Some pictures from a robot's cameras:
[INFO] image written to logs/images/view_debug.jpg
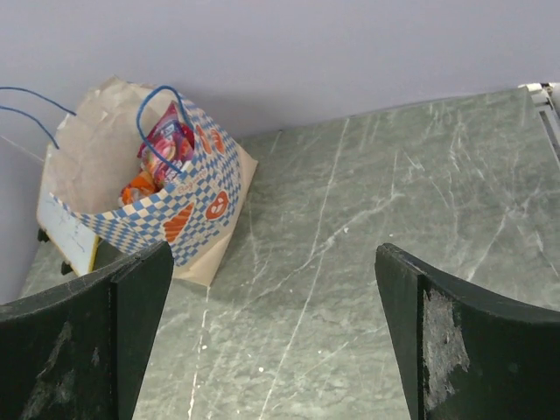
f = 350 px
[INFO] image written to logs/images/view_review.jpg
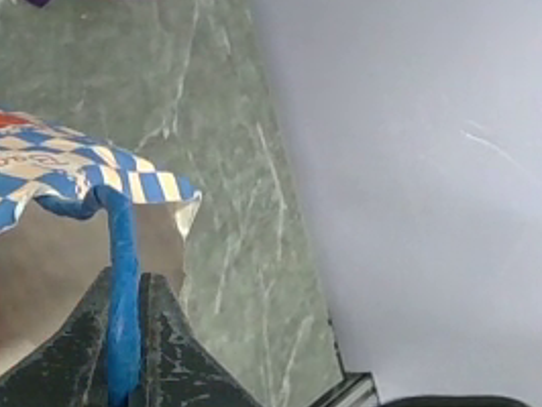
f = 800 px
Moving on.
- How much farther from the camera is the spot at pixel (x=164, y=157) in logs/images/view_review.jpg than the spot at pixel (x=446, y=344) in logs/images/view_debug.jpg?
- 658 millimetres
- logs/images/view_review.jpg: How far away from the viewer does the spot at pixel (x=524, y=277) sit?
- 859 millimetres
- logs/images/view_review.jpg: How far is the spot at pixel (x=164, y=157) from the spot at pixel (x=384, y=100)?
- 280 millimetres
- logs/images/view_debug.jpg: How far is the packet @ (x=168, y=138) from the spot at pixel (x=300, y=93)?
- 269 millimetres
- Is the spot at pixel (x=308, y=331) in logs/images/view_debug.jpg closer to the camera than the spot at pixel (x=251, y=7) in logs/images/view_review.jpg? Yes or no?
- Yes
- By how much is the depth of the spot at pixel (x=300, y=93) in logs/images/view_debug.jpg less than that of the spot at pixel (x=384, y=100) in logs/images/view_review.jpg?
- 224 millimetres
